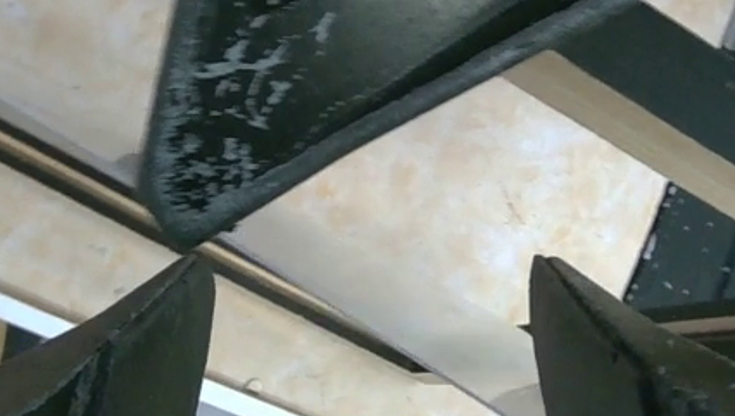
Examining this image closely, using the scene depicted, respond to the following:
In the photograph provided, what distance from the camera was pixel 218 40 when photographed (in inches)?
3.77

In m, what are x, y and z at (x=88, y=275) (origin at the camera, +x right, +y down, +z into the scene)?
(-0.156, 0.037, 0.419)

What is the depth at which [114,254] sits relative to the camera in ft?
1.382

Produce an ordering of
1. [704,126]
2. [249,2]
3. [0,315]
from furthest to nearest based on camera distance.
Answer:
[0,315]
[704,126]
[249,2]

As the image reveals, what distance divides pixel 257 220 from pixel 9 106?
150 mm

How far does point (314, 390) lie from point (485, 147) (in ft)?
0.593

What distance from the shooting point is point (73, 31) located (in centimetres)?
40.9

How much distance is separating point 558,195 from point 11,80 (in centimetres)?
33.1

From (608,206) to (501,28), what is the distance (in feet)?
1.339

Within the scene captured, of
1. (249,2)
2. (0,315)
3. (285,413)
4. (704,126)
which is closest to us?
(249,2)

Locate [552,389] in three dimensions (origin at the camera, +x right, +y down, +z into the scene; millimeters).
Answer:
(29, 28, 119)

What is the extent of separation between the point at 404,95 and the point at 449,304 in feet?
1.222

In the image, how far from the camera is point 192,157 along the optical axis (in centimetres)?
10.0

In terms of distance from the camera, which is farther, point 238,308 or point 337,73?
point 238,308

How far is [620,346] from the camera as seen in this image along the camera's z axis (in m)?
0.092

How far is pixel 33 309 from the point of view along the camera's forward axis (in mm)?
409

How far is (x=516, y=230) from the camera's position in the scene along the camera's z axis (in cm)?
47.2

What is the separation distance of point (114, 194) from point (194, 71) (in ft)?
1.130

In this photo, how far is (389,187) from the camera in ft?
1.487

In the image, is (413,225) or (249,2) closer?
(249,2)

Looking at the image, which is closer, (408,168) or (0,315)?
(0,315)

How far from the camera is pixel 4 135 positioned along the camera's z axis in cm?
40.5

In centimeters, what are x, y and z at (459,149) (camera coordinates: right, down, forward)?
(5.7, -3.7, 46.1)
